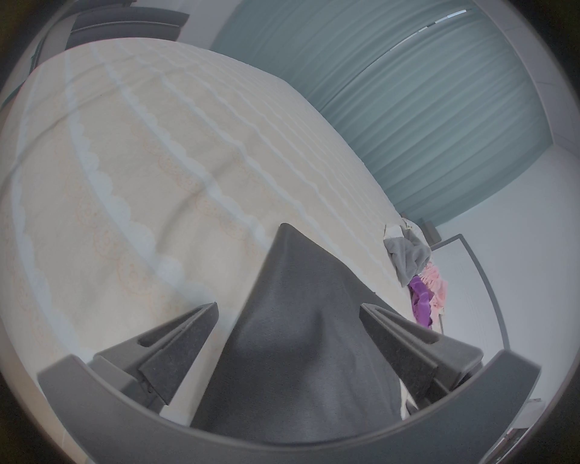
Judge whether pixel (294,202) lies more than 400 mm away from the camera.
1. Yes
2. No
2
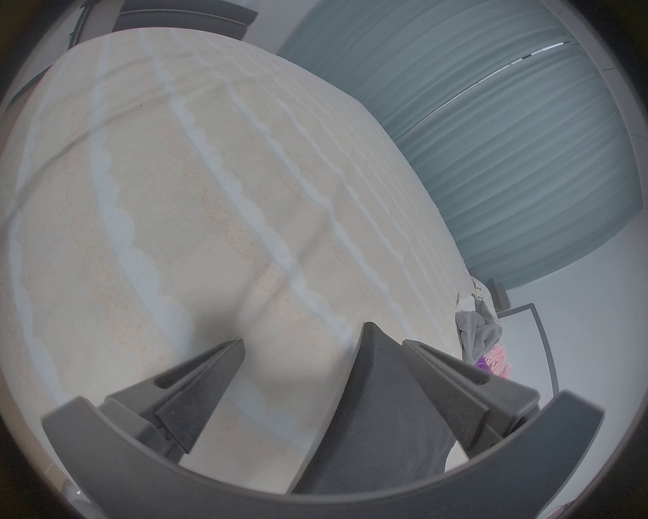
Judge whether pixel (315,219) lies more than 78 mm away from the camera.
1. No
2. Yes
2
